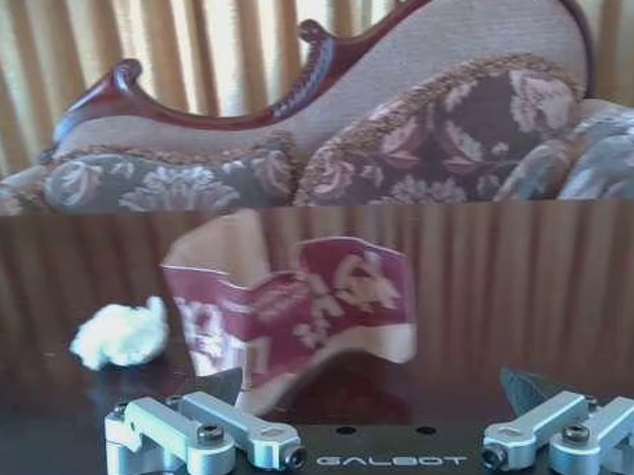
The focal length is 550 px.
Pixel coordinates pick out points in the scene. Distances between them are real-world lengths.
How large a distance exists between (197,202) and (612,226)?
1198 mm

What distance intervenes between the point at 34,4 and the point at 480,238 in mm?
2311

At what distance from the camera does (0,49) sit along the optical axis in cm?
224.0

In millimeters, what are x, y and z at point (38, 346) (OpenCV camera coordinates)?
(-163, 64, 326)

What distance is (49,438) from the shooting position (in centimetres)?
25.3

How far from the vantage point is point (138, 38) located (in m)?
2.16

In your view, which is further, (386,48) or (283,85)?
(283,85)

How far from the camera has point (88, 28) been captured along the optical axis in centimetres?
218.8

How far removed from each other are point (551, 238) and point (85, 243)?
1.274 feet

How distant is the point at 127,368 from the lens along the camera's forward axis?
299 mm

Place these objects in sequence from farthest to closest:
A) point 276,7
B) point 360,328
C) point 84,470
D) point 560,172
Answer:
1. point 276,7
2. point 560,172
3. point 360,328
4. point 84,470

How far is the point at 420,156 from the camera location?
138.3cm

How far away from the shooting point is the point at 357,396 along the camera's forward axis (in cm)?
26.3

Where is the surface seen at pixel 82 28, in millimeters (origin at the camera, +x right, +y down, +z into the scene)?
(-911, -816, 2192)

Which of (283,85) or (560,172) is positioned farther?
(283,85)

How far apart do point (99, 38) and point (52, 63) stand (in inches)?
9.24

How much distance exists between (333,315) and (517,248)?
191 mm

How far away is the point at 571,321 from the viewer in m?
0.31

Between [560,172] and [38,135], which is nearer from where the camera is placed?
[560,172]

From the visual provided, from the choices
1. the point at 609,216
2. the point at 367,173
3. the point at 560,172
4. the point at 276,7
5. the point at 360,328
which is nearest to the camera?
the point at 360,328

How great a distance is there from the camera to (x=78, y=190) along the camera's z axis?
1493 millimetres

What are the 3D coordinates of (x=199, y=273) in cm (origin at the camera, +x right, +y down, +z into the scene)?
(-5.4, 1.7, 25.6)

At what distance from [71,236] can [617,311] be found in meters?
0.45
